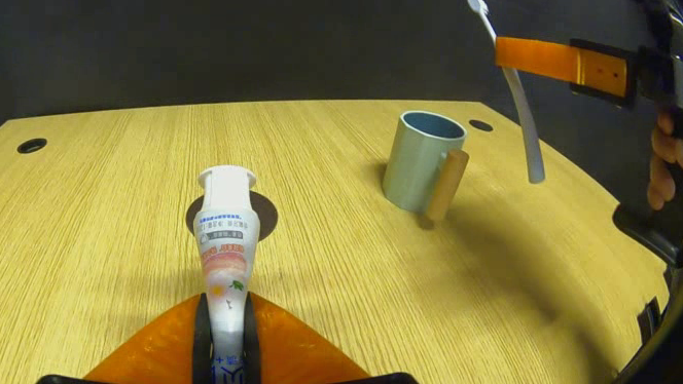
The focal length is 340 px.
Query: Where along the depth axis is the cup at (419, 160), counting from the camera? Use a full sentence.
Result: The camera depth at the cup at (419, 160) is 0.369 meters.
Query: How far back from the lens is the dark coaster at (267, 214)? Use a full sentence.
Result: The camera is separated from the dark coaster at (267, 214) by 0.350 meters.
Query: When you look at this photo, can you tell me which of the two, pixel (140, 350) or the toothpaste at (226, 246), is positioned farther away from the camera that took it? Use a full sentence.
Result: Of pixel (140, 350) and the toothpaste at (226, 246), the camera is farther from the toothpaste at (226, 246).
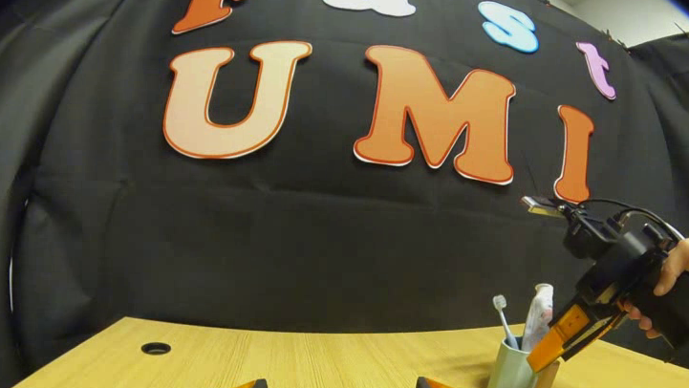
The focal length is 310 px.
Query: Where along the depth axis is pixel (111, 362), counting from the camera? Use a full sentence.
Result: The camera depth at pixel (111, 362) is 0.301 meters.
Query: How far back from the lens is pixel (423, 102)? Use a full sentence.
Result: The camera is separated from pixel (423, 102) by 0.640 meters.
Query: When you look at this photo, can you tell me which of the two, pixel (291, 198) or pixel (592, 175), is positioned farther away from the camera that took it? Use a full sentence.
Result: Of pixel (291, 198) and pixel (592, 175), the camera is farther from pixel (592, 175).
